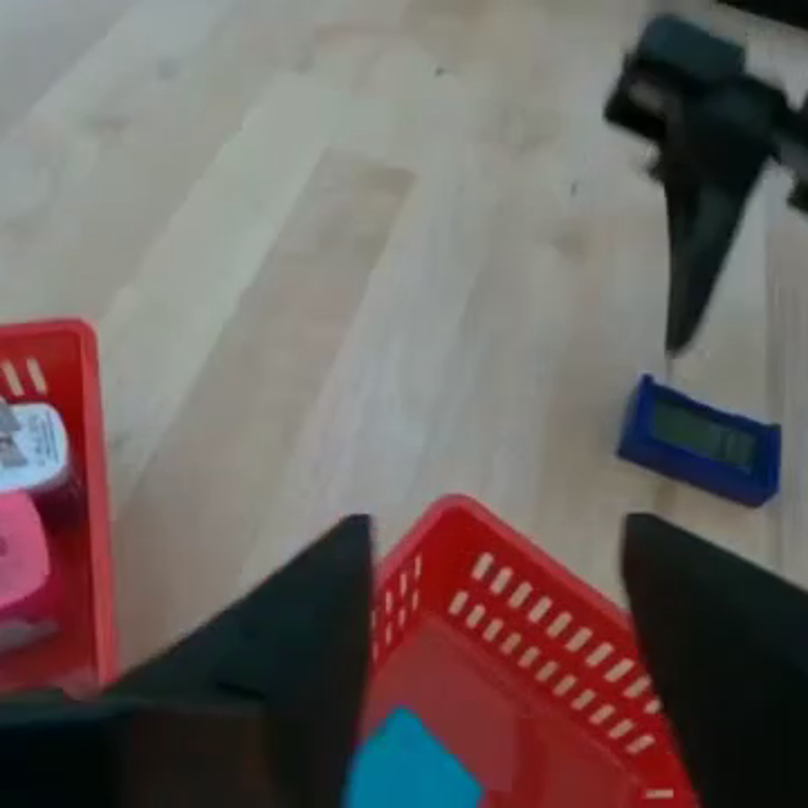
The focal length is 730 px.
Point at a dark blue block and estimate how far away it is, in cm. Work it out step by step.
Pixel: (699, 445)
Edges: (627, 414), (778, 472)
Size in pixels = sqrt((778 - 627)^2 + (472 - 414)^2) = 162 px
Actual size: about 6.4 cm
Distance from the camera = focal length * actual size / size in pixels = 730 * 6.4 / 162 = 28.8 cm
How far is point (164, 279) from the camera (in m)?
0.309
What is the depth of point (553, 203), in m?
0.378
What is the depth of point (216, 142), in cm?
36.0
